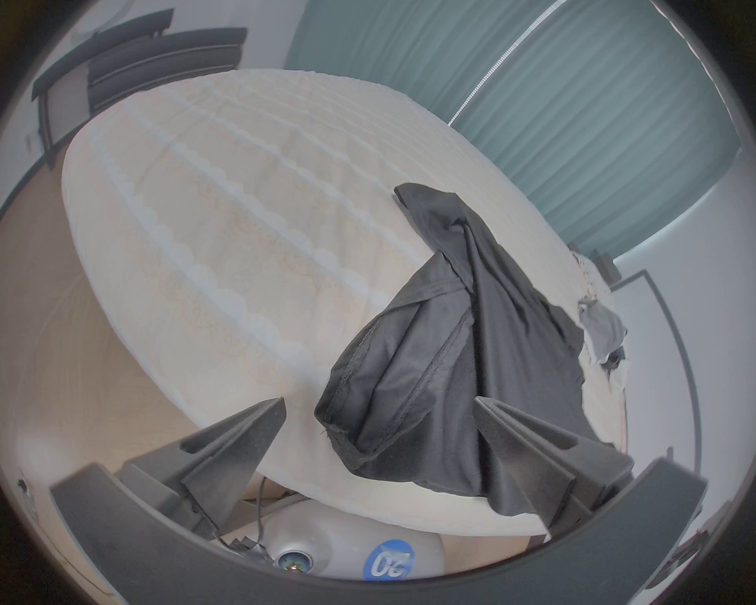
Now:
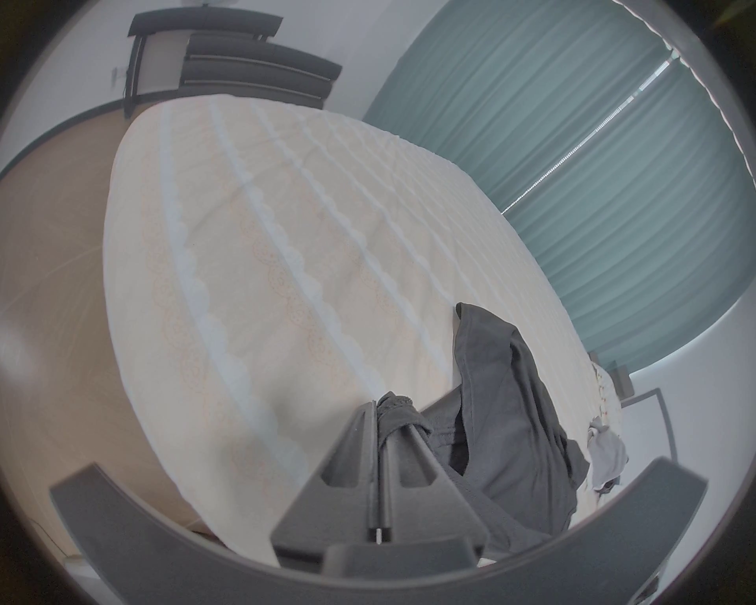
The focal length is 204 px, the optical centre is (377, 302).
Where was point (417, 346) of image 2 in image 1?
[340, 212]
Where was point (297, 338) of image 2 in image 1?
[226, 220]
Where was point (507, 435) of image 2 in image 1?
[464, 286]
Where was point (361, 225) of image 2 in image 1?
[274, 140]
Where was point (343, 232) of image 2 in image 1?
[258, 148]
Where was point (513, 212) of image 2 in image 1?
[460, 121]
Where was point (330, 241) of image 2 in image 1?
[247, 156]
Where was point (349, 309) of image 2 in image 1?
[268, 194]
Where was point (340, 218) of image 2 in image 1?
[253, 140]
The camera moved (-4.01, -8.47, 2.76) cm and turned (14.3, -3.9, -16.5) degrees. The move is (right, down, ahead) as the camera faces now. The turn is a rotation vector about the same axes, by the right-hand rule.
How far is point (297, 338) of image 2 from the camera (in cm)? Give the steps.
Match in image 1: (226, 220)
Lens distortion: too large to triangulate
Estimated depth: about 13.1 cm
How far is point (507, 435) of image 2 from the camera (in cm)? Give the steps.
Match in image 1: (464, 286)
Lens distortion: too large to triangulate
Estimated depth: about 18.5 cm
